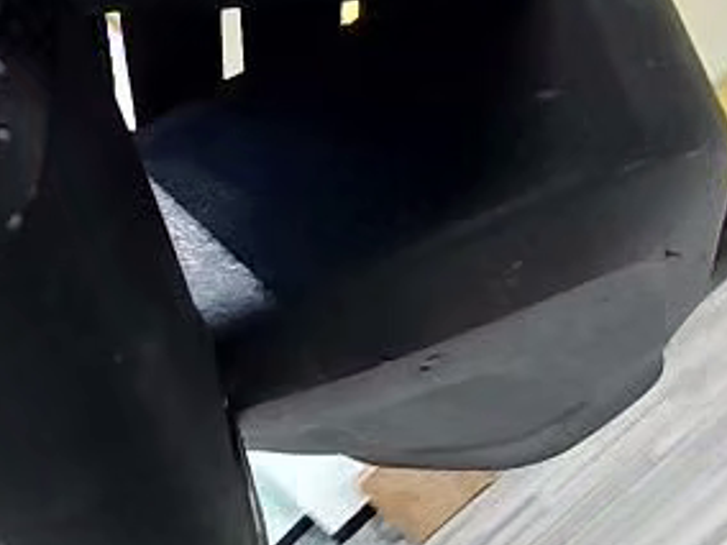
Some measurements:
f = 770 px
- the spot at [543, 116] observed depth: 0.085 meters
- the spot at [492, 205] distance from lens: 0.083 meters
- the spot at [321, 336] depth: 0.083 meters
- real distance the spot at [492, 205] to the spot at [321, 336]: 0.022 meters
- lens-to-spot at [165, 420] distance: 0.073 meters
- distance from camera to the spot at [559, 208]: 0.084 meters
- estimated depth of the spot at [577, 231]: 0.086 meters
- the spot at [318, 369] depth (from camera): 0.084 meters
